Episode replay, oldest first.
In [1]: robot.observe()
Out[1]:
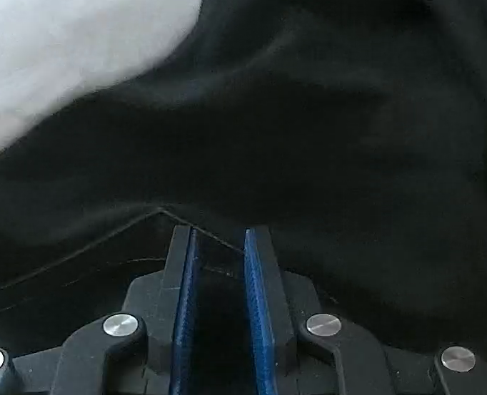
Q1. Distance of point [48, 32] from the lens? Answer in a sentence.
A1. The camera is 7.8 inches from point [48, 32].

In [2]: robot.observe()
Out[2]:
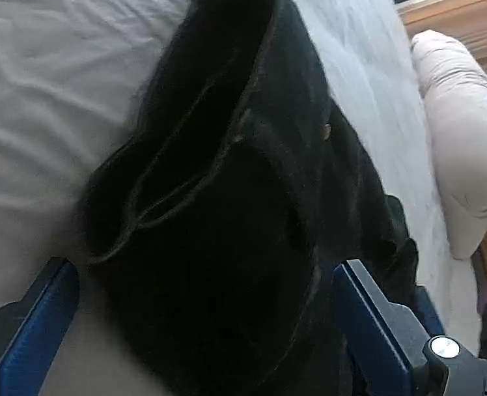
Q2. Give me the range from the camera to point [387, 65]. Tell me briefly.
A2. 32.8 inches from the camera.

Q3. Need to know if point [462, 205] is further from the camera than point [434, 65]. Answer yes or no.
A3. No

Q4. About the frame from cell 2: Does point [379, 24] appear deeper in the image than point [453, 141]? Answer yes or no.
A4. No

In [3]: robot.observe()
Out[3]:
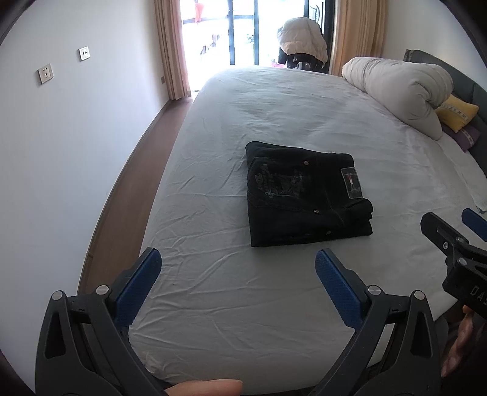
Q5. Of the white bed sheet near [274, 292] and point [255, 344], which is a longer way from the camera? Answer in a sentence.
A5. That's the white bed sheet near [274, 292].

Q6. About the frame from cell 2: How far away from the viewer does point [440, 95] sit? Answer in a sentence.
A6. That's 57.5 inches.

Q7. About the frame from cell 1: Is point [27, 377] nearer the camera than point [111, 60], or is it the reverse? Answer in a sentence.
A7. I'd say point [27, 377].

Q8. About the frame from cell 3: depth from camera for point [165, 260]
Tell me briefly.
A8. Somewhere near 9.6 inches.

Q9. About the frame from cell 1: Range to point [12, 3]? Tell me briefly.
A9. Estimated at 8.0 inches.

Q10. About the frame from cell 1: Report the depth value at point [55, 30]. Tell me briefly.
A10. About 7.8 inches.

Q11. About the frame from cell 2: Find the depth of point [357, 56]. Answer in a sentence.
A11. It's 22.5 inches away.

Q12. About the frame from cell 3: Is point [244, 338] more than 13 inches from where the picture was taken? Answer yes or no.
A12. No

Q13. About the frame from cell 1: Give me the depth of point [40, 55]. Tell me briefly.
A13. About 7.5 inches.

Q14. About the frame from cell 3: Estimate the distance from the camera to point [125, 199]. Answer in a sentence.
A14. The depth is 45.4 inches.

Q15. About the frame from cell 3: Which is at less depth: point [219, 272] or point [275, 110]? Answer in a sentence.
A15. That would be point [219, 272].

